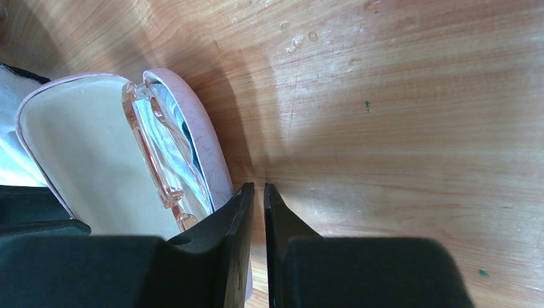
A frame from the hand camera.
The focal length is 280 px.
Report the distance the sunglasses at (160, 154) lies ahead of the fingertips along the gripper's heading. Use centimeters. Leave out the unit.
1.6
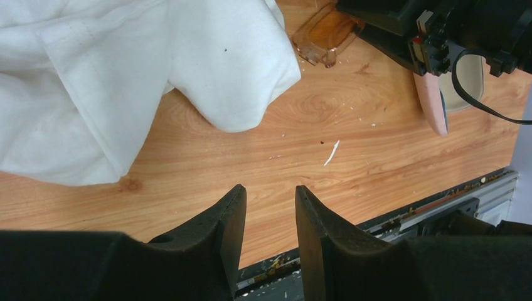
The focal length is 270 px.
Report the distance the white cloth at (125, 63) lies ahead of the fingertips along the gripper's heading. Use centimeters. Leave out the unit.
4.9
